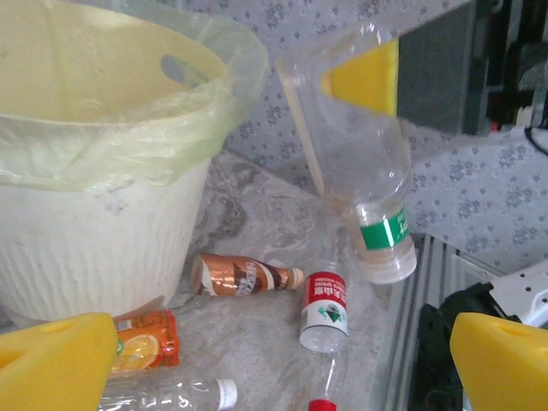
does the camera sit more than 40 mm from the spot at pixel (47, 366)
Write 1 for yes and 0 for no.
1
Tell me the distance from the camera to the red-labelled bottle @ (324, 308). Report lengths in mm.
442 mm
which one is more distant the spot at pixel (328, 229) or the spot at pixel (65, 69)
The spot at pixel (328, 229)
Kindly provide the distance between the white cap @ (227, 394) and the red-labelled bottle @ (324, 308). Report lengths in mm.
159 mm
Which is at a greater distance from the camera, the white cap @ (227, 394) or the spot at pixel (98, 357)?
The white cap @ (227, 394)
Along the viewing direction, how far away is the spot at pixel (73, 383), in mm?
76 mm
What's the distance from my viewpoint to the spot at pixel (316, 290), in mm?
469 mm
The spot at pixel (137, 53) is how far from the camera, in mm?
401 mm
